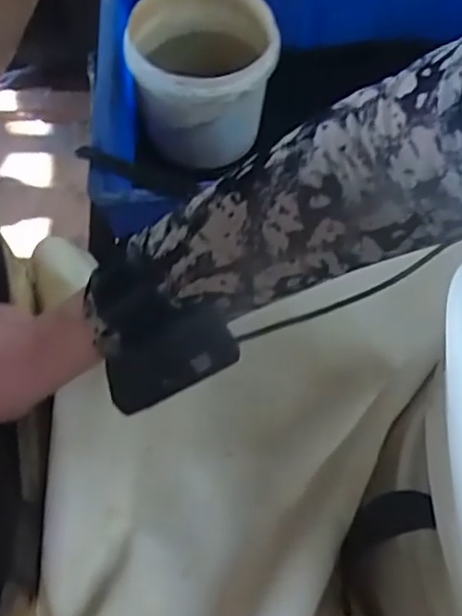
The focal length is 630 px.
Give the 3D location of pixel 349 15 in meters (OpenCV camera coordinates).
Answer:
(0.165, -0.409, 0.871)

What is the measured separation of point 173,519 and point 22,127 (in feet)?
4.695

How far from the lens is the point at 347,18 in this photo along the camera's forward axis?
0.877 m

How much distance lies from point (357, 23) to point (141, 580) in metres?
0.792

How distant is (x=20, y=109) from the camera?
1.592 meters

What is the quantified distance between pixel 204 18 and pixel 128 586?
608 millimetres

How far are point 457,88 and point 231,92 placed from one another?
1.344 feet

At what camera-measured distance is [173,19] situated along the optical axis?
2.309 ft

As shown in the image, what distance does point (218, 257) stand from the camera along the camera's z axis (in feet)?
1.106

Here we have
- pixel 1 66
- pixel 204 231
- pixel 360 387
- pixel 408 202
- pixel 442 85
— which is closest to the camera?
pixel 442 85

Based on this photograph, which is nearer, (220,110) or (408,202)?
(408,202)

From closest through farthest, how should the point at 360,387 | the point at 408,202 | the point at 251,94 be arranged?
the point at 408,202, the point at 360,387, the point at 251,94

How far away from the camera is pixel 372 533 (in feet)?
1.035

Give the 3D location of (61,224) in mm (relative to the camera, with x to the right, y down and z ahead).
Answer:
(-447, -220, 1648)

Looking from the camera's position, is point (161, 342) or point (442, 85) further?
point (161, 342)

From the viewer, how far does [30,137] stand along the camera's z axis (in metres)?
1.622

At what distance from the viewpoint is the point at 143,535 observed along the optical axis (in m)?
0.423

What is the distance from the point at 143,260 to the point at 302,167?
0.351ft

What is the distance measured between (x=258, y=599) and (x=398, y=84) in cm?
27.9

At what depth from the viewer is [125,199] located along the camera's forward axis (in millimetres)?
587

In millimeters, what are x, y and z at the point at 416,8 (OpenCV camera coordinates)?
(263, -425, 890)

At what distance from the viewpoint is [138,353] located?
355 millimetres
